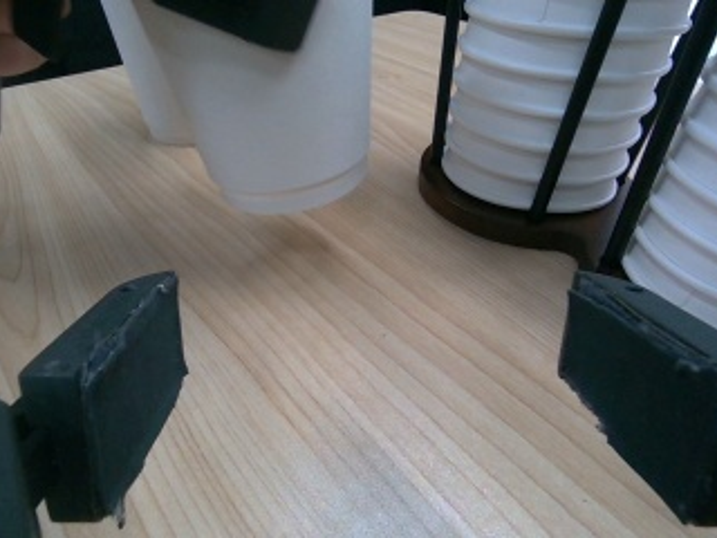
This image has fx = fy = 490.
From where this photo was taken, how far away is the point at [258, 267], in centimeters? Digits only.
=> 21
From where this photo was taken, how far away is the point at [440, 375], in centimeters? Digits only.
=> 17
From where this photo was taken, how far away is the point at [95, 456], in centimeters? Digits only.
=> 6
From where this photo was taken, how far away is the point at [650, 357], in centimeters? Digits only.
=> 7
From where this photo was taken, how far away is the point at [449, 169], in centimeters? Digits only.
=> 25
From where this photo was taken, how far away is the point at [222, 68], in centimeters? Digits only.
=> 15
